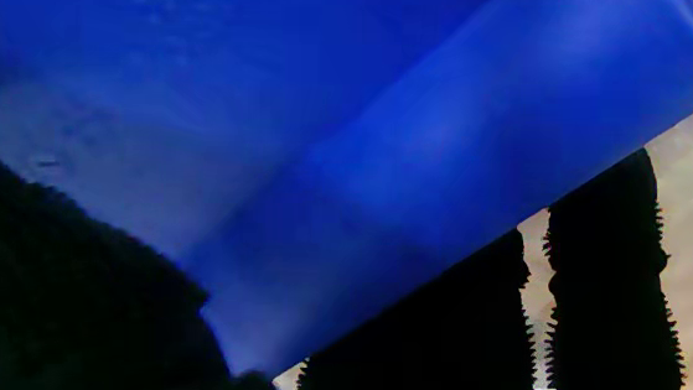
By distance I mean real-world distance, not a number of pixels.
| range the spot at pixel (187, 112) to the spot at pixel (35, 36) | 0.8 inches |
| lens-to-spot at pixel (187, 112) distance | 4.0 inches |
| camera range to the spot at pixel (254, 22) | 3.6 inches |
